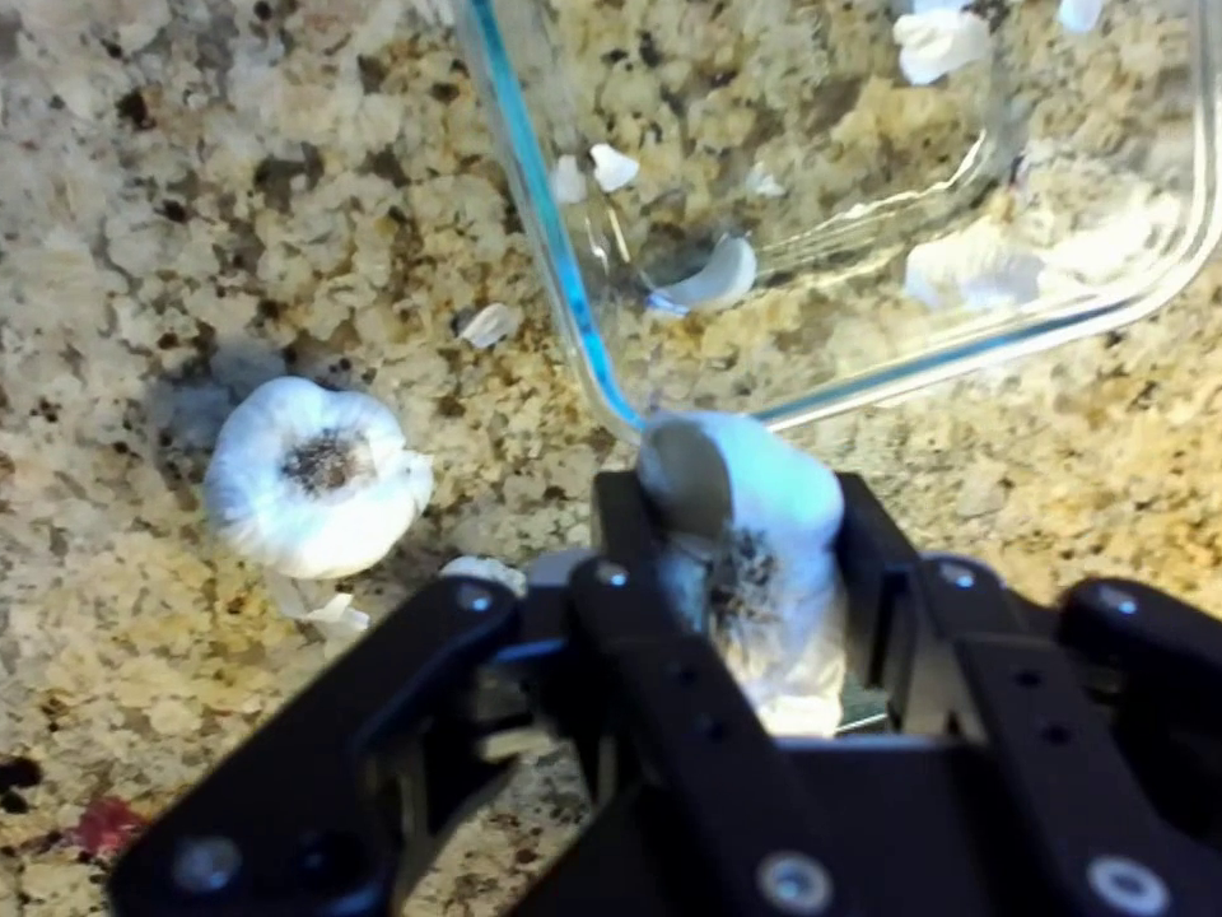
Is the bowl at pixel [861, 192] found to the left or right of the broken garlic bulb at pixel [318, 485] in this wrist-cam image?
right

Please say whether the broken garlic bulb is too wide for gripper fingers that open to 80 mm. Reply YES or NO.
NO

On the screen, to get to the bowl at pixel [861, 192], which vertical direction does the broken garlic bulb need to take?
up

